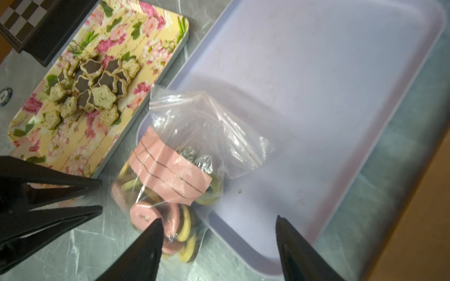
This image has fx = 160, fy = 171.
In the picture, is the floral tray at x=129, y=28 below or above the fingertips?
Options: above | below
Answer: above
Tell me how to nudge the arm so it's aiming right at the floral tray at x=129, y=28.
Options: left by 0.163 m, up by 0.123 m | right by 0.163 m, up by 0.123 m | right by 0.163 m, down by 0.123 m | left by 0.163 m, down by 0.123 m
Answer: left by 0.163 m, up by 0.123 m
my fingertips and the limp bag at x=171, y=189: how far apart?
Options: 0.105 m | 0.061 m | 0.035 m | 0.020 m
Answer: 0.061 m
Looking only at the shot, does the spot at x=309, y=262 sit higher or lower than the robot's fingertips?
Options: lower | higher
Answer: lower
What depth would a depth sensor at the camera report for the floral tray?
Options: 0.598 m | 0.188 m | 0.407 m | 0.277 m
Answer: 0.277 m
